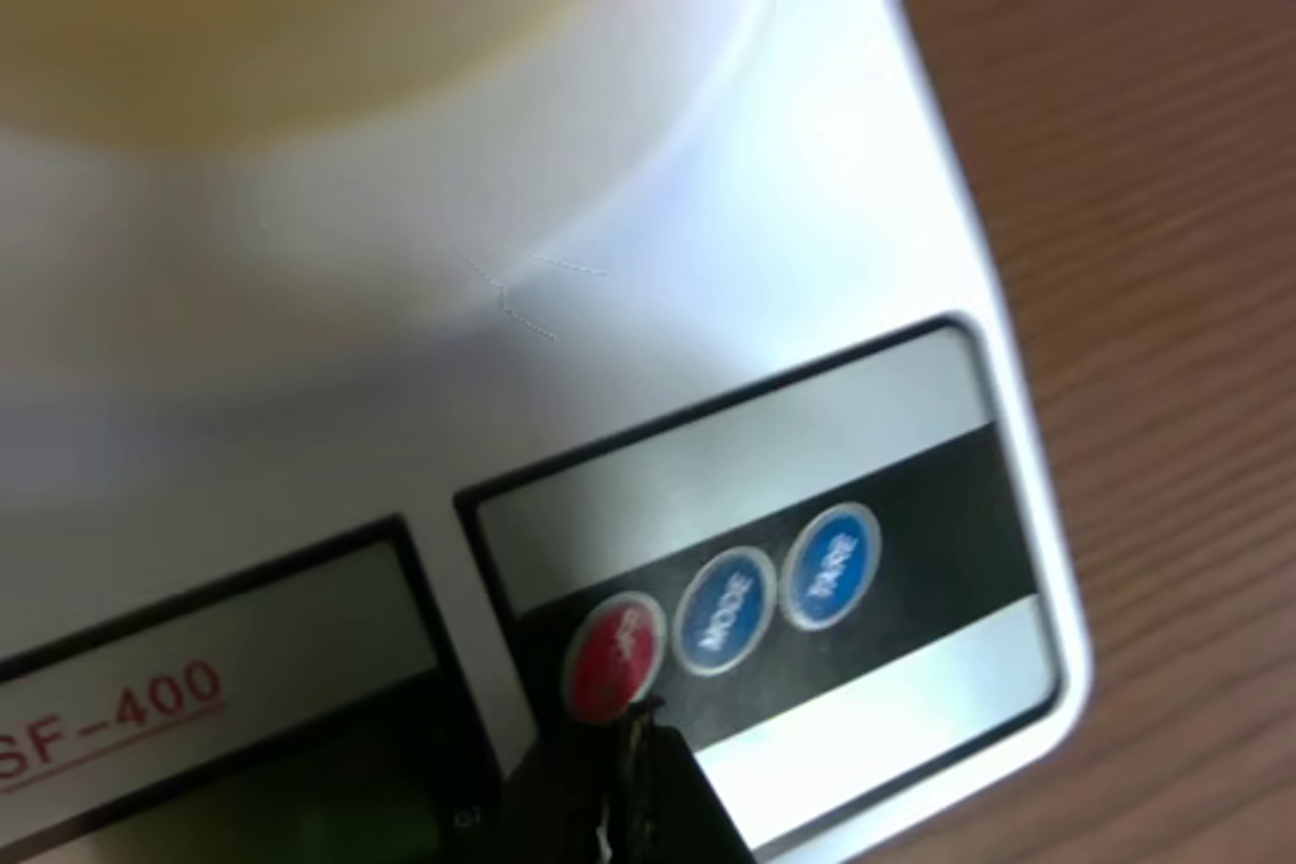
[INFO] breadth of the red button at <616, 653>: 1 cm
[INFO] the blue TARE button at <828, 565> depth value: 10 cm
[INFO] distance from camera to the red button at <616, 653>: 10 cm
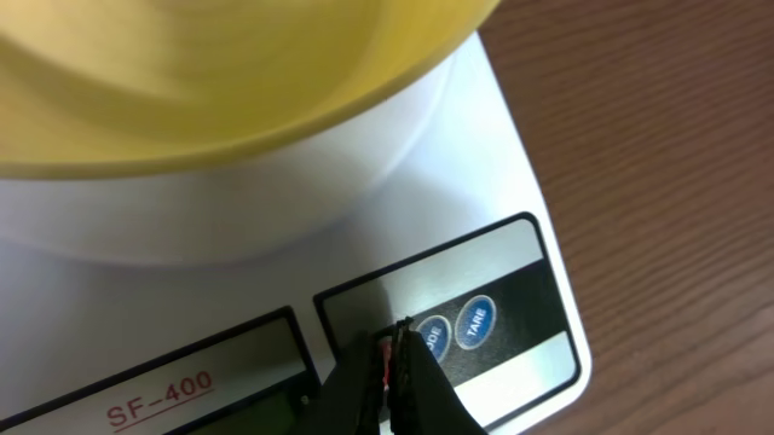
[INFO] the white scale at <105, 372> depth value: 9 cm
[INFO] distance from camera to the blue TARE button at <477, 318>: 11 cm
